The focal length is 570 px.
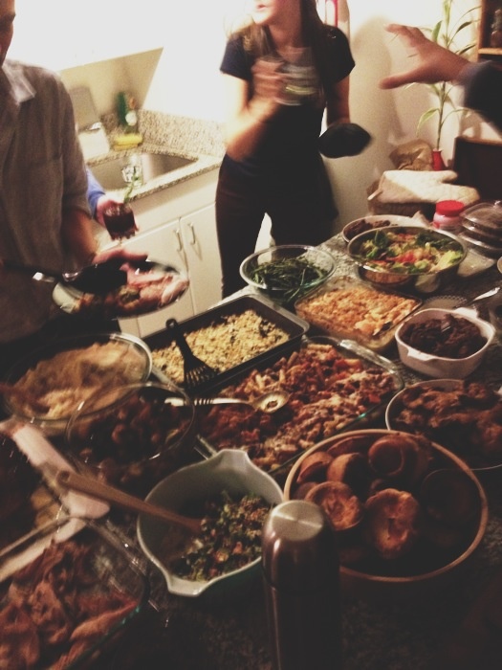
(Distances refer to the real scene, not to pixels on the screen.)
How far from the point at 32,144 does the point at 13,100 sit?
0.41ft

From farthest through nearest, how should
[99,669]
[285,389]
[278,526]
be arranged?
[285,389], [99,669], [278,526]

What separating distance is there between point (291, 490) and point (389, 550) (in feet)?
0.62

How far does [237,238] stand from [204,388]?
4.57 feet

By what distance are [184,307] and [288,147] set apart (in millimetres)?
1294

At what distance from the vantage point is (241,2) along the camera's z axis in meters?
3.06

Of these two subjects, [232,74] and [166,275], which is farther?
[232,74]

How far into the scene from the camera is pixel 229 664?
0.81 meters

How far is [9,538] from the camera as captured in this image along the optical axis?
96 centimetres

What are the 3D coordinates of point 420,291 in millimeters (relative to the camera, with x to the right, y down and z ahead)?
(511, -131, 1734)

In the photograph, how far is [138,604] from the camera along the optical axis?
30.7 inches

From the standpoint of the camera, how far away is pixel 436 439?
1073mm

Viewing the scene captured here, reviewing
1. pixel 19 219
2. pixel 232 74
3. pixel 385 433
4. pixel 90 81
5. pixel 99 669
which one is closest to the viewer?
pixel 99 669

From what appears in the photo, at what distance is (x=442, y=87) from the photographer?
266cm

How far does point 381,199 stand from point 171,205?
1.18 meters

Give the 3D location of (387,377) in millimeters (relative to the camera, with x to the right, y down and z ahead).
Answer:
(301, 94, 1265)

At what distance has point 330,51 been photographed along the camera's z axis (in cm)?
238

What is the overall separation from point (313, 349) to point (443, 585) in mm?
710

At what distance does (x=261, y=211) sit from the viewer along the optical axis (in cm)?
255

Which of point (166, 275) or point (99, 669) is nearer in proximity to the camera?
point (99, 669)

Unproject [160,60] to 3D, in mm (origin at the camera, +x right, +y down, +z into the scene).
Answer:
(-555, -1673, 3506)

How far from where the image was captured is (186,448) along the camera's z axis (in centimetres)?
106

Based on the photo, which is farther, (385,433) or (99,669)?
(385,433)
